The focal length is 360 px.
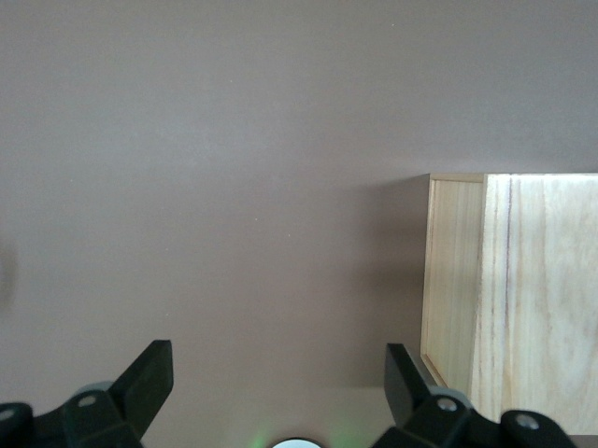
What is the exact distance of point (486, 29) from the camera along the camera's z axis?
0.61m

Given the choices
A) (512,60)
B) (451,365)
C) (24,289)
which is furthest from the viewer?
(24,289)

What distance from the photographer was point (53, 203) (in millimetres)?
666

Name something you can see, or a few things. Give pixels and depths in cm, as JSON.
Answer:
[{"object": "wooden box", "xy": [533, 298], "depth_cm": 45.0}]

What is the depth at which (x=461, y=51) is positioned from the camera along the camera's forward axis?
61.2 cm

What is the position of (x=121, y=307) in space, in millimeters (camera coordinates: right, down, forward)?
(-347, 153, 691)

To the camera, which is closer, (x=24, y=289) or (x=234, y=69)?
(x=234, y=69)

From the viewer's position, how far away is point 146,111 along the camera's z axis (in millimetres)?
639

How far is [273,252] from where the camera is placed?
26.33 inches

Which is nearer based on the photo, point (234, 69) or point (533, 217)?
point (533, 217)

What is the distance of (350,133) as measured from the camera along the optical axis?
0.64 m

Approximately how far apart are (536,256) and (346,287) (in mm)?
321

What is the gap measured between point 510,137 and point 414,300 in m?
0.34

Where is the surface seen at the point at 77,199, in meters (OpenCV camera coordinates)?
(-0.416, -0.053, 0.664)

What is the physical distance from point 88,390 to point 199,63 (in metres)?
0.62

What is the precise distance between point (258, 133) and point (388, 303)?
0.39m

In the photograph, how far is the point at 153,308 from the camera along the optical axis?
0.69m

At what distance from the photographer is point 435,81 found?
2.033 ft
